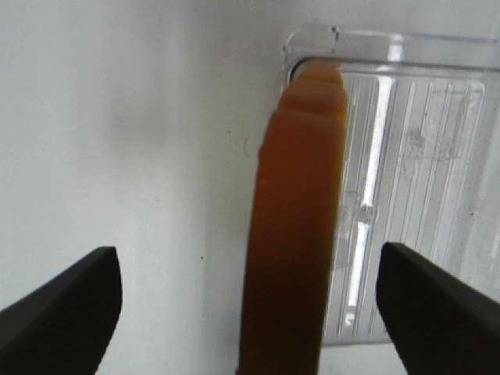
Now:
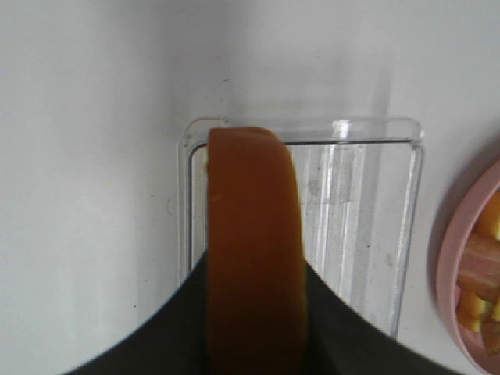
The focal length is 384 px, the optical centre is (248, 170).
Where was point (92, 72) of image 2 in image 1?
out of view
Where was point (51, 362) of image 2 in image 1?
hidden
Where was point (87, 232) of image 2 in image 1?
[156, 169]
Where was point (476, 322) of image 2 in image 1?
out of view
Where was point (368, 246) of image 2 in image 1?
[471, 214]
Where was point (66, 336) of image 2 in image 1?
[127, 283]
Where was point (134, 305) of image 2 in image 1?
[201, 257]
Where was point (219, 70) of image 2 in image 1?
out of view
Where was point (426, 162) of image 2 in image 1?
out of view
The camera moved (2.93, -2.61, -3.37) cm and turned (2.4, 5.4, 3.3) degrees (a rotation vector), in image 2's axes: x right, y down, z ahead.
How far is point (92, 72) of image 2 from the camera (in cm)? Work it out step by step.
Same point in image 1: out of view, so can't triangulate
Estimated depth: about 21.7 cm
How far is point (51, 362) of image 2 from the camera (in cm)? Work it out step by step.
Same point in image 1: hidden, so can't triangulate
Estimated depth: about 24.9 cm
